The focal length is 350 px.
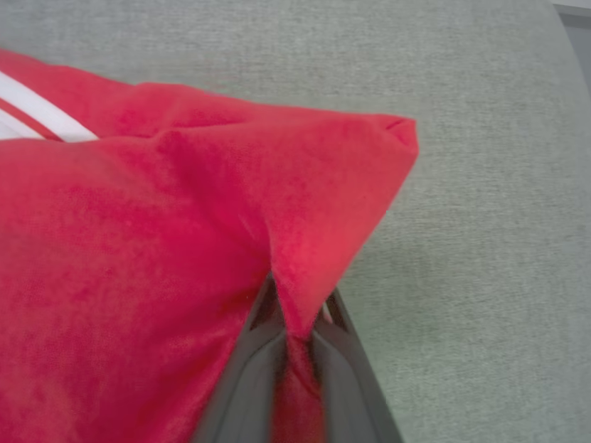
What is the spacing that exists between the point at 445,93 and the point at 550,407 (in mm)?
166

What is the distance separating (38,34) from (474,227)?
0.790ft

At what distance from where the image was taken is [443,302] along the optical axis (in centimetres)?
16.5

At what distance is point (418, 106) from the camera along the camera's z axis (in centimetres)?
18.7

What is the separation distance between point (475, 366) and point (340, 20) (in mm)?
191

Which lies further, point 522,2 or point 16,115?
point 522,2

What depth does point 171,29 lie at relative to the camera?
18.1 centimetres

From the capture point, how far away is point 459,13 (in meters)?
0.204

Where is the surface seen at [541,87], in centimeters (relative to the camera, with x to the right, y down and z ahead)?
(14.1, -7.7, 19.7)

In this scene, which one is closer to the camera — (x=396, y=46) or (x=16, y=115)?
(x=16, y=115)

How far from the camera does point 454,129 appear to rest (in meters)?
0.186

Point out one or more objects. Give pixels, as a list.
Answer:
- red shirt (52,244)

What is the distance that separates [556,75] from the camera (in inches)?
7.89

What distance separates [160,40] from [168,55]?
0.40 inches

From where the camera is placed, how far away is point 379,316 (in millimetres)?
160

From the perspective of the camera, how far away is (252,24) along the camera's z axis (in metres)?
0.187

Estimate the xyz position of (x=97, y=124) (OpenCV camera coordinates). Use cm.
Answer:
(-8.3, -4.1, 14.5)
